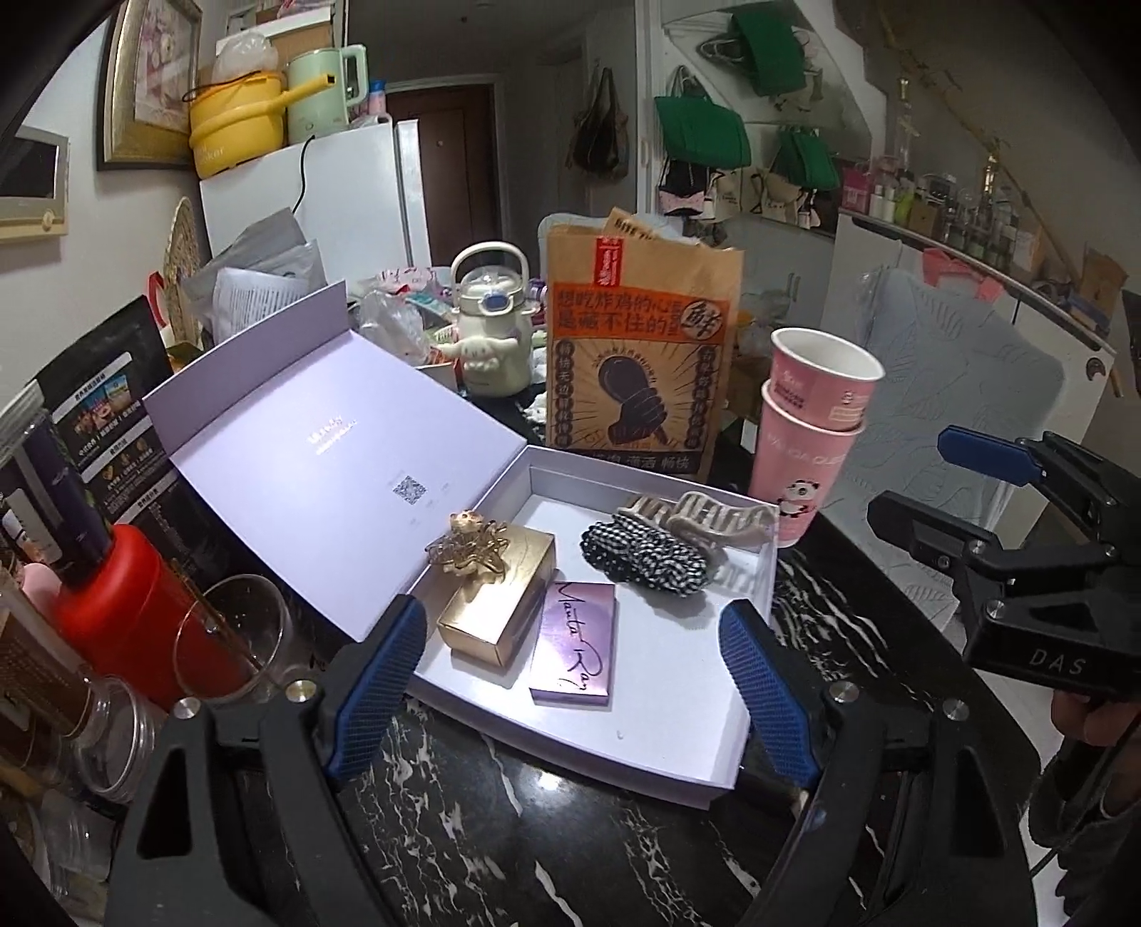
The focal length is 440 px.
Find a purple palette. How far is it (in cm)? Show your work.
Location: (575, 646)
Edges: (536, 642), (614, 646)
Apparent size = √((614 − 536)² + (646 − 642)²) = 78 px
True size ≈ 5.2 cm
Depth = focal length × true size ÷ apparent size = 440 × 5.2 ÷ 78 = 29.3 cm
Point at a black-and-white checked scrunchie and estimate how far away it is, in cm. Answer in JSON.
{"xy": [642, 560], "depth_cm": 30.1}
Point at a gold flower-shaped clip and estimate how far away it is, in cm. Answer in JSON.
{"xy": [471, 550], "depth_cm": 29.0}
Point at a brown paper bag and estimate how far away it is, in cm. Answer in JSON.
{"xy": [635, 371], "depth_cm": 34.2}
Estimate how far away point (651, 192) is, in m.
1.608
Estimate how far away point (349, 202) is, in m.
0.715
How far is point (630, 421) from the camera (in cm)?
36.7
